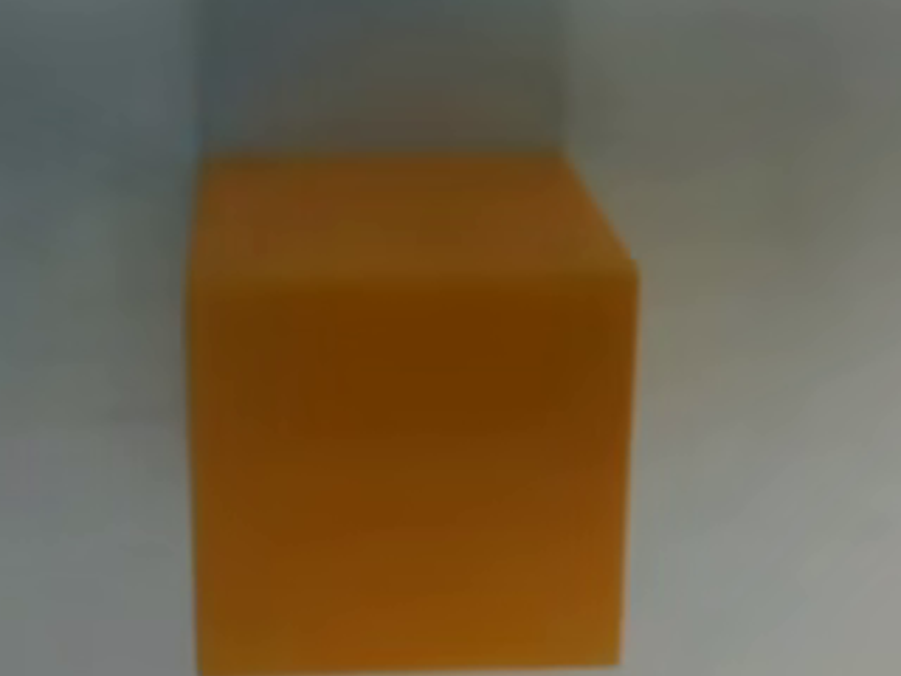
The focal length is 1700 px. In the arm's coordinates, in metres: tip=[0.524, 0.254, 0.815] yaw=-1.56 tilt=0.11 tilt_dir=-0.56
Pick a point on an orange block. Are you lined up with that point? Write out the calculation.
Orange block: at (412, 325)
Going straight down, the gripper lands at: (388, 438)
Error right in the image ≈ 0.003 m
Error up in the image ≈ 0.011 m
Image right, in the arm's axes = (cos(yaw), sin(yaw)) = (cos(-1.56), sin(-1.56)) = (0.011, -1.000)
Image up, in the arm's axes = (-sin(yaw), cos(yaw)) = (1.000, 0.011)
Move = error right · image right + error up · image up = 0.003 · (0.011, -1.000) + 0.011 · (1.000, 0.011) = (0.011, -0.003) m
Target = tip + move = (0.524, 0.254) + (0.011, -0.003) = (0.535, 0.251) m
Length of the move = √(0.011² + (-0.003)²) = 0.011 m
Lined up (within 0.02 m)? 0.011 < 0.02, so yes
